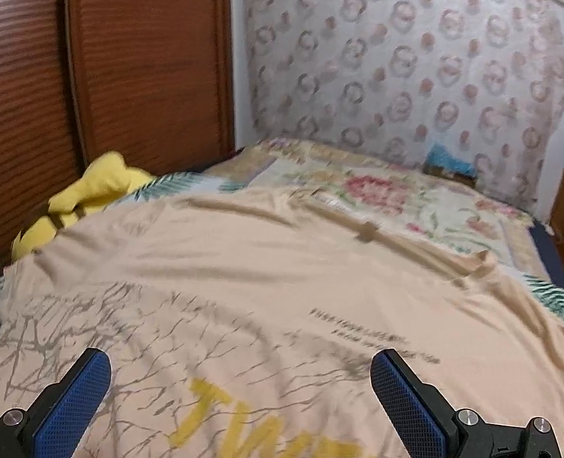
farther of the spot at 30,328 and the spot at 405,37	spot at 405,37
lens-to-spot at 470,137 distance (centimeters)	167.2
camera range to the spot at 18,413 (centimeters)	4.9
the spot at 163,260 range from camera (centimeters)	27.5
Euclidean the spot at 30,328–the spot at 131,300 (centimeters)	10.0
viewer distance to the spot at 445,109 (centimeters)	168.6
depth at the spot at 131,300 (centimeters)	23.0
